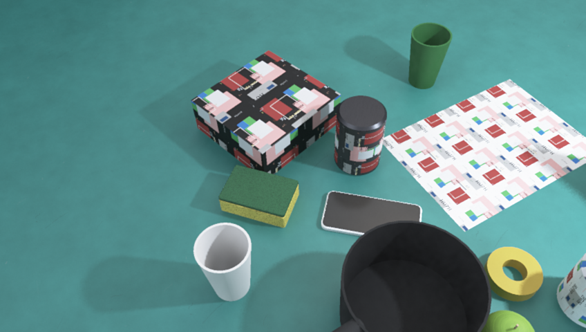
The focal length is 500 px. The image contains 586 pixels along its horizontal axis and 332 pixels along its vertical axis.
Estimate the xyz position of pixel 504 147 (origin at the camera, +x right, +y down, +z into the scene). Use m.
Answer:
(0.350, -0.030, 0.828)

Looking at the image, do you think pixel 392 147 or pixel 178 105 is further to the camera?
pixel 178 105

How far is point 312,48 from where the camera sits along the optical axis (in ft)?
3.310

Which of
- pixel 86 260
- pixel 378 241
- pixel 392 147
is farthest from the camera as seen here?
pixel 392 147

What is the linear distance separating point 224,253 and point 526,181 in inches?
18.90

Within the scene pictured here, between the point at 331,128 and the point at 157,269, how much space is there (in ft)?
1.208

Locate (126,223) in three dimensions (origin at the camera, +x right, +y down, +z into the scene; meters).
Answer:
(-0.250, 0.086, 0.754)

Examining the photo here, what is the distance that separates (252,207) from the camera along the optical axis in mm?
726

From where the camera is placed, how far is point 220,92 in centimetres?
83.3

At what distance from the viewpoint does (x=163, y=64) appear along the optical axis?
3.247 feet

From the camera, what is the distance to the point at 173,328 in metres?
0.648

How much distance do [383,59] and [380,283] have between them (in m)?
0.480

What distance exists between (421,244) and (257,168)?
0.912 feet

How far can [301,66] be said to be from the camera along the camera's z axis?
975mm

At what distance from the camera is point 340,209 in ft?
2.457

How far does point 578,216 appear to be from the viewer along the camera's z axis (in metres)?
0.740

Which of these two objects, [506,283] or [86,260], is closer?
[506,283]

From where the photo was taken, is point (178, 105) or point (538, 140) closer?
point (538, 140)

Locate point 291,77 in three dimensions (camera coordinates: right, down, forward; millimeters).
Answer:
(-3, -151, 853)

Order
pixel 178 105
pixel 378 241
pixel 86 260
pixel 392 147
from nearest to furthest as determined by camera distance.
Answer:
1. pixel 378 241
2. pixel 86 260
3. pixel 392 147
4. pixel 178 105

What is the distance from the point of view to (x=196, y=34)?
1050mm

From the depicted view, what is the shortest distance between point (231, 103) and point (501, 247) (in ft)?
1.509

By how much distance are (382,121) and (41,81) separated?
2.191ft
